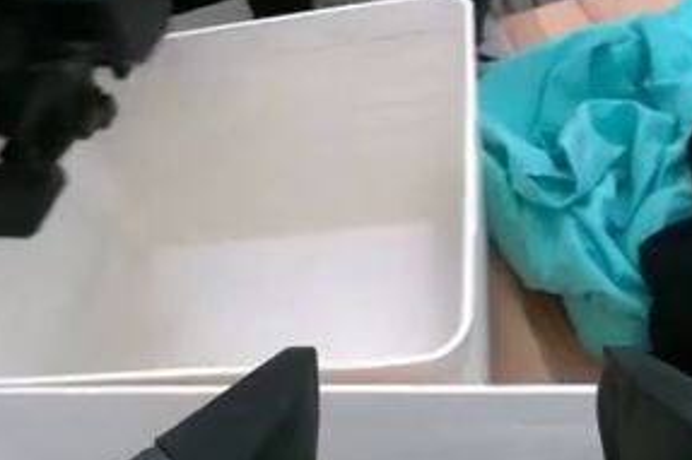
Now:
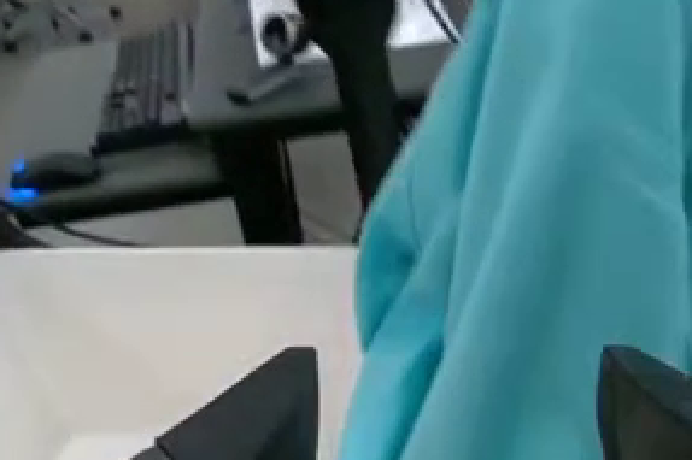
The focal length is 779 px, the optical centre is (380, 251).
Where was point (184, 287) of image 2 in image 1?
[204, 71]
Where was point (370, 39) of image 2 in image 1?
out of view
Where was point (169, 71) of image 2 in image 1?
out of view
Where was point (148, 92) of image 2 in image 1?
out of view
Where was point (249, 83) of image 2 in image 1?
out of view
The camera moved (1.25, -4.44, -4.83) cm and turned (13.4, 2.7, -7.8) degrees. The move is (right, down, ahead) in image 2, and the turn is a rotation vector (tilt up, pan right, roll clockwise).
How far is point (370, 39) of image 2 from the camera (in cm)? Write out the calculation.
Match in image 1: out of view, so can't triangulate
Depth by eye: about 63.5 cm
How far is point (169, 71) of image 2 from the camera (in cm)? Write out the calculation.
Match in image 1: out of view, so can't triangulate
Depth by eye: about 127.5 cm
